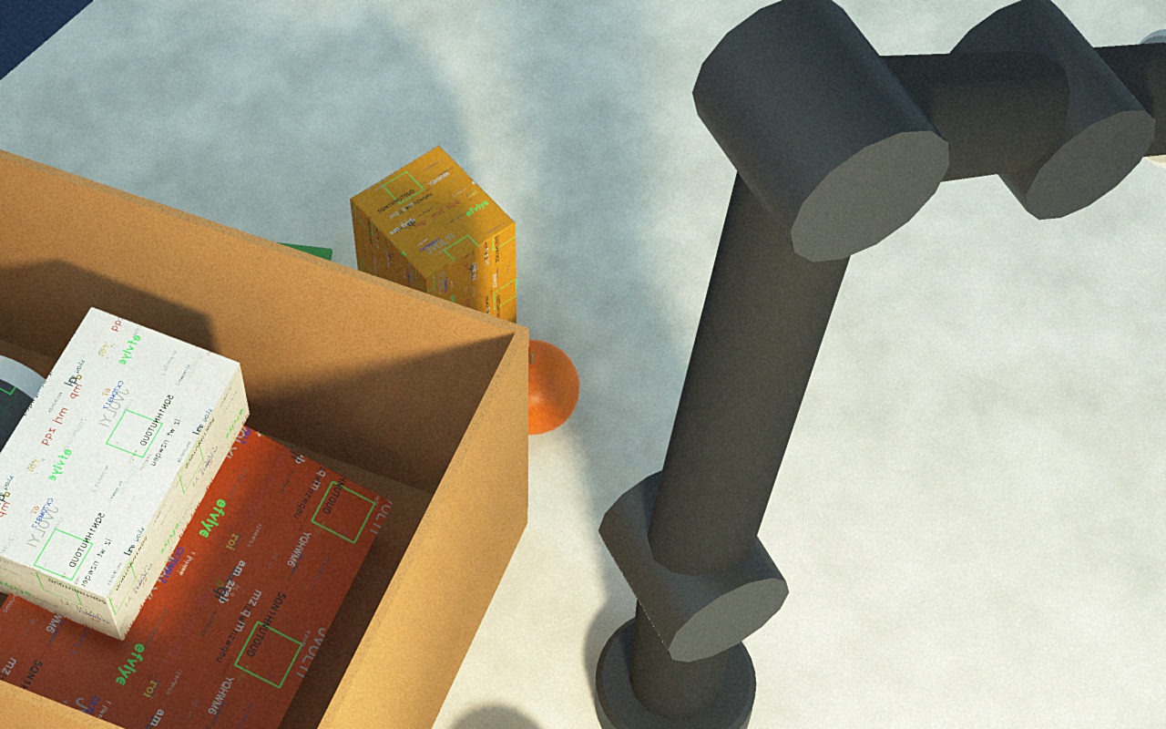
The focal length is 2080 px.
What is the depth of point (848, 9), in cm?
158.7
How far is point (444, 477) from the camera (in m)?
1.096
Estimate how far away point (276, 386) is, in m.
1.304
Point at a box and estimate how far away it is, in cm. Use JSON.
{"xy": [112, 468], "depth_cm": 116.3}
